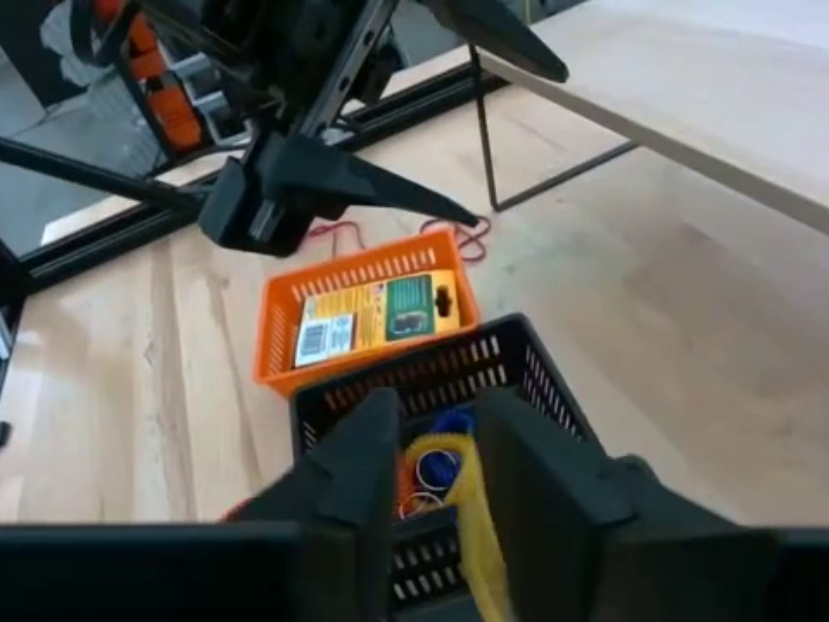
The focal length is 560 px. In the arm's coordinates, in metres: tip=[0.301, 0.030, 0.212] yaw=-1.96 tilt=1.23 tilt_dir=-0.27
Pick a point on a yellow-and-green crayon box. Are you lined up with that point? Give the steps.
Yellow-and-green crayon box: at (370, 320)
Spot straight below the gripper: below the picture
Error right in the picture ≈ -0.073 m
Error up in the picture ≈ 0.226 m
Picture right, in the arm's axes = (cos(yaw), sin(yaw)) = (cos(-1.96), sin(-1.96)) = (-0.379, -0.925)
Picture up, in the arm's axes = (-sin(yaw), cos(yaw)) = (0.925, -0.379)
Move = error right * picture right + error up * picture up = -0.073 * (-0.379, -0.925) + 0.226 * (0.925, -0.379) = (0.237, -0.018) m
Goal = tip + move = (0.301, 0.030) + (0.237, -0.018) = (0.538, 0.012) m
Length of the move = sqrt(0.237^2 + (-0.018)^2) = 0.238 m
Lined up (within 0.02 m)? 0.238 >= 0.02, so no
